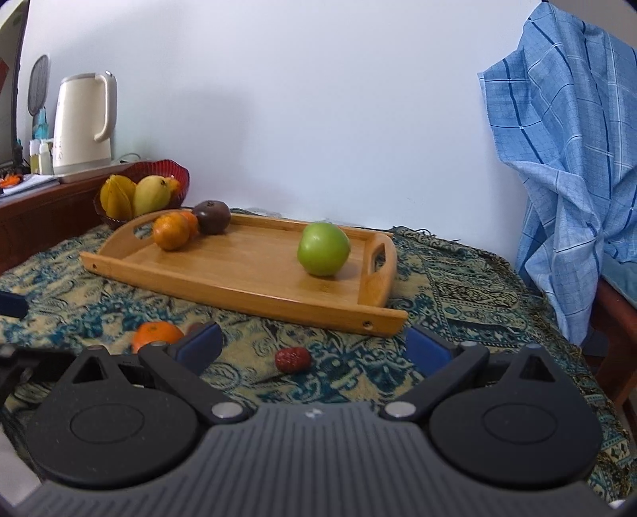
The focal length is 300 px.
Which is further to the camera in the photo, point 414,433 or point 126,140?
point 126,140

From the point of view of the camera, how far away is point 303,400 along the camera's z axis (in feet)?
0.586

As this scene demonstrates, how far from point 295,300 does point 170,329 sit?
104 millimetres

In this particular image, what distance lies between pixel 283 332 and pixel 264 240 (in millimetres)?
215

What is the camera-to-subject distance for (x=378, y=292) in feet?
0.863

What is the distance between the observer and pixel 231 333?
237 millimetres

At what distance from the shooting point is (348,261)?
1.244ft

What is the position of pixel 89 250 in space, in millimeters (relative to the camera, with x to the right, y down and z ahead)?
(-349, -6, 361)

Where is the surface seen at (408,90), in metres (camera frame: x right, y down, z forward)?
(0.204, -0.360, 0.559)

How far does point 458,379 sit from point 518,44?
77.2cm

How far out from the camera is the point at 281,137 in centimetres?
65.5

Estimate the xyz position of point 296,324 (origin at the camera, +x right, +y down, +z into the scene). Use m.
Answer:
(-0.017, 0.061, 0.255)

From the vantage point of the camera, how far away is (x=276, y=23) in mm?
554

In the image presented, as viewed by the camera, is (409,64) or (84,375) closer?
(84,375)

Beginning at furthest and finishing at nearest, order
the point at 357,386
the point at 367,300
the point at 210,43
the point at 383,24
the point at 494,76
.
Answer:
the point at 210,43 > the point at 383,24 > the point at 494,76 > the point at 367,300 > the point at 357,386

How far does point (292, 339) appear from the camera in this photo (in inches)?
9.34

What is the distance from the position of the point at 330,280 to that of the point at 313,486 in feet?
0.945

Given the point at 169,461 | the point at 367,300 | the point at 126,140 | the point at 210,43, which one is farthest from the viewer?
the point at 126,140

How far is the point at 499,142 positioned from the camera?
1.573ft

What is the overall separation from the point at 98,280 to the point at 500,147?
0.699m

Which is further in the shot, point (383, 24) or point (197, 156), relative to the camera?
point (197, 156)

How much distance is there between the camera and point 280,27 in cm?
55.7

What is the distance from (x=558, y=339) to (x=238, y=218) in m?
0.512
